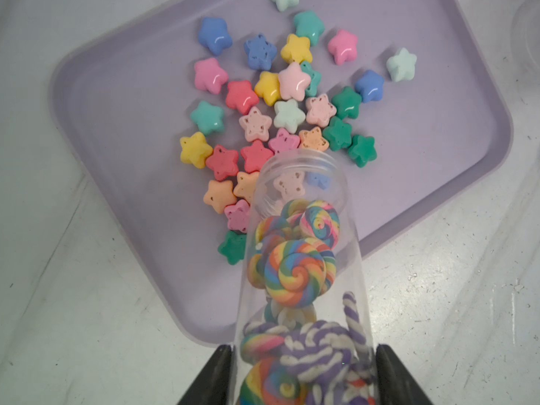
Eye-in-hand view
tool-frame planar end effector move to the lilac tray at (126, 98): left: 12.2 centimetres, up: 7.8 centimetres
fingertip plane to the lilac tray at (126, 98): 12.8 centimetres
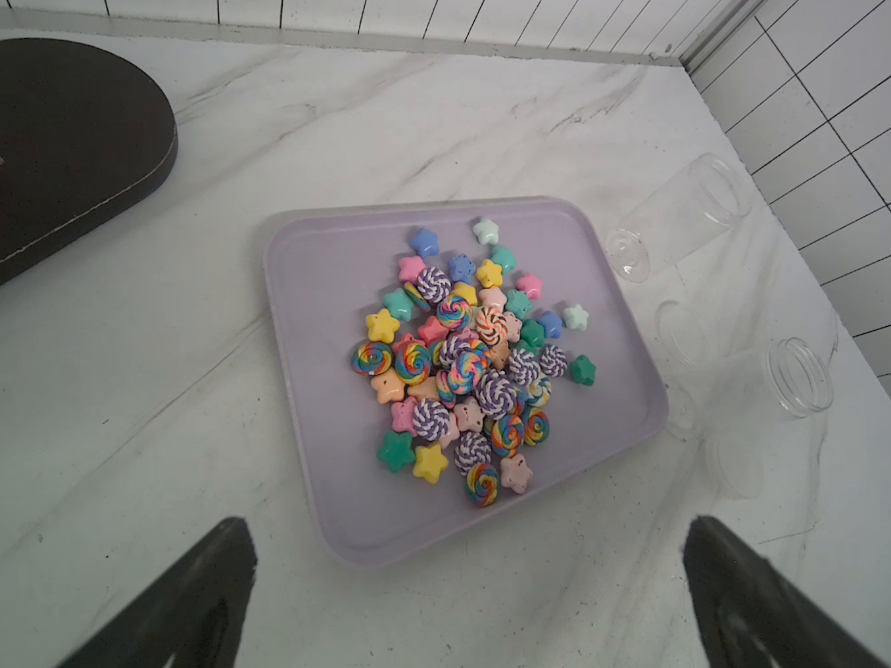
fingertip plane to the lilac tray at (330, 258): 22.8 centimetres
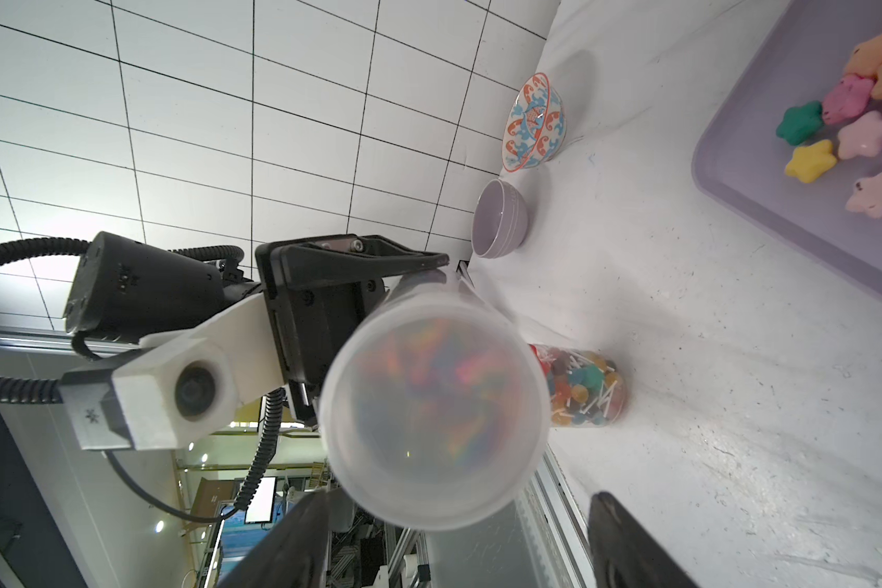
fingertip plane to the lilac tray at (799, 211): 17.3 centimetres
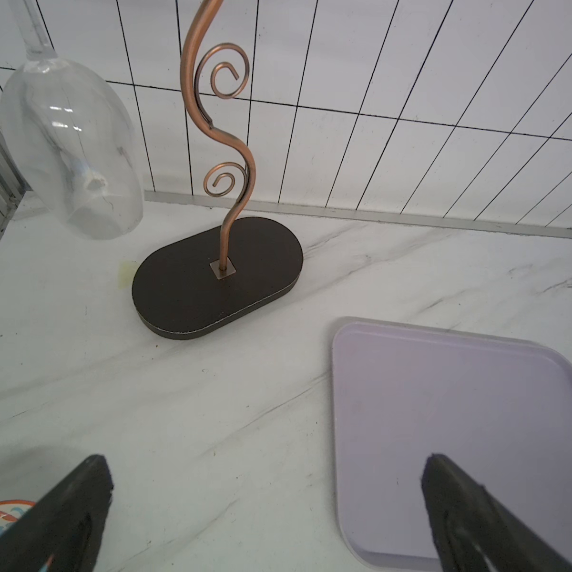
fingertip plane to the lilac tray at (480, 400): 20.6 centimetres
